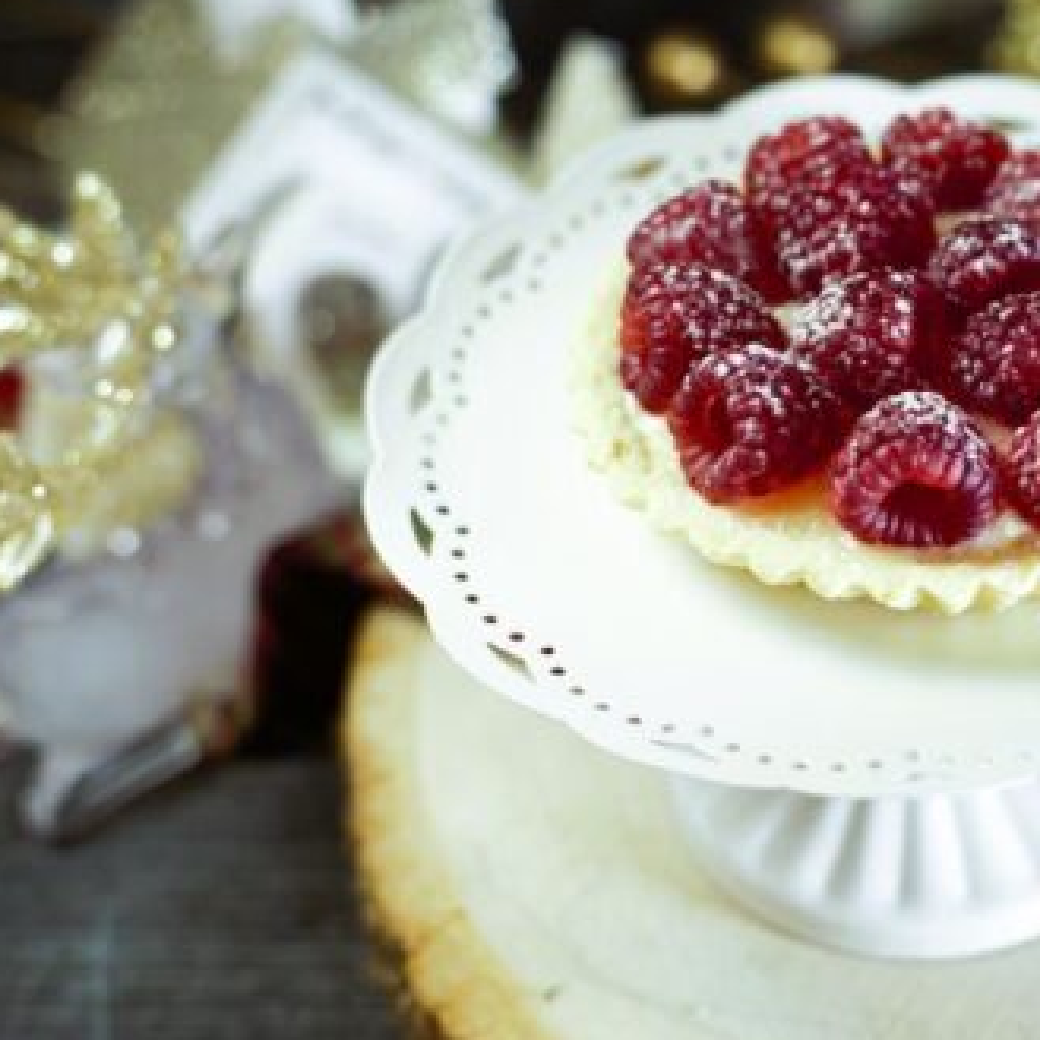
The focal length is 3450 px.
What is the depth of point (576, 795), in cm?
52.0
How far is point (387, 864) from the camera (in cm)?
50.8
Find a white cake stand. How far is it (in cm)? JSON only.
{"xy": [877, 693], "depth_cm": 45.1}
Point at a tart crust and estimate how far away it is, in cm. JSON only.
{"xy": [870, 567], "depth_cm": 45.0}
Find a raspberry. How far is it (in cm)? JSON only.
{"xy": [753, 422], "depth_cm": 44.7}
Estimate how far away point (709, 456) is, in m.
0.453
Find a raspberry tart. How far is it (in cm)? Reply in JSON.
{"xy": [915, 368], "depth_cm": 46.2}
